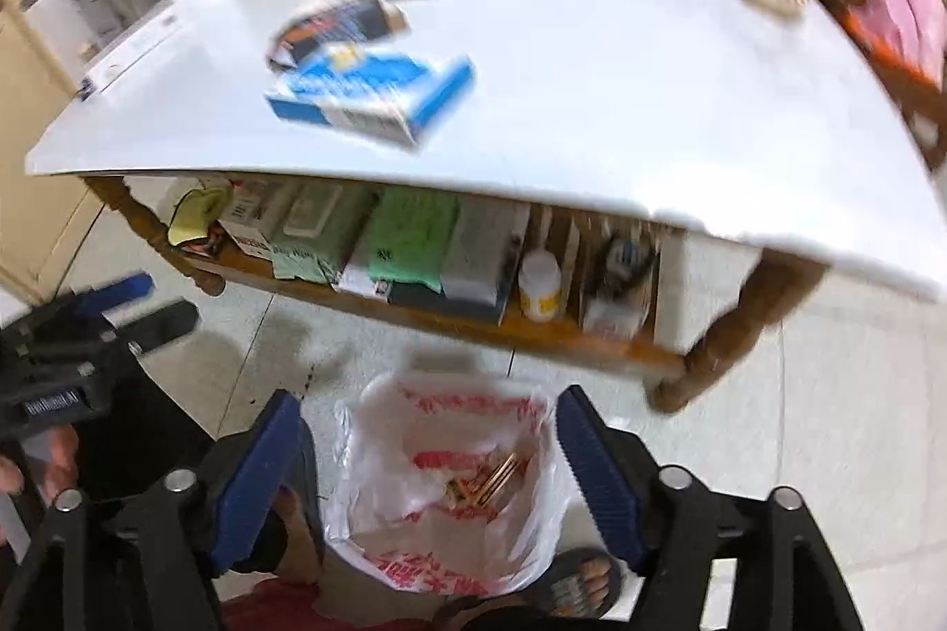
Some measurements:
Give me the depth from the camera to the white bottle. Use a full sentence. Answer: Along the camera's viewing axis, the white bottle is 448 mm out.
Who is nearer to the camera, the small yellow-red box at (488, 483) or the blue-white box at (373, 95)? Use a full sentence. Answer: In this photo, of the small yellow-red box at (488, 483) and the blue-white box at (373, 95), the one closer to the camera is the blue-white box.
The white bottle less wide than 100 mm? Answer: Yes
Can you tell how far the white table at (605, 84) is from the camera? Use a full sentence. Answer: The distance between the camera and the white table comes out to 200 mm.
